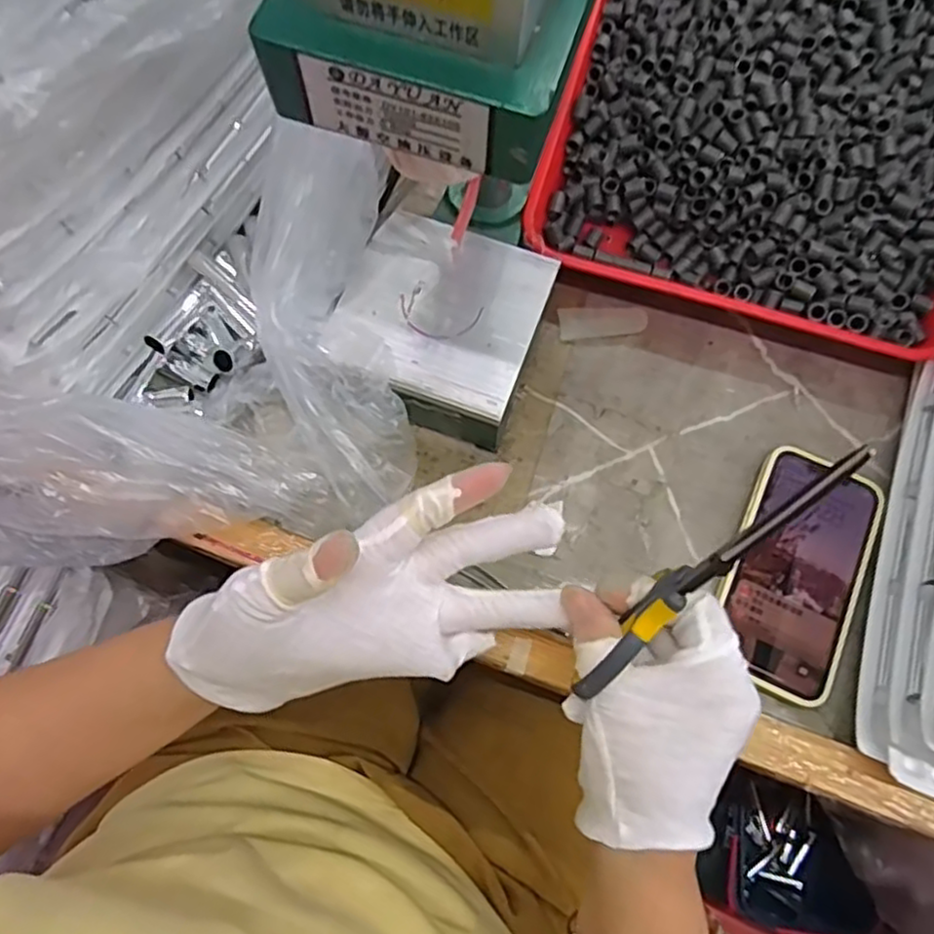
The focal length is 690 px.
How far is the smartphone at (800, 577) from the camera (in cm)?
42.4
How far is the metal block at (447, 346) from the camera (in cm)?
44.6
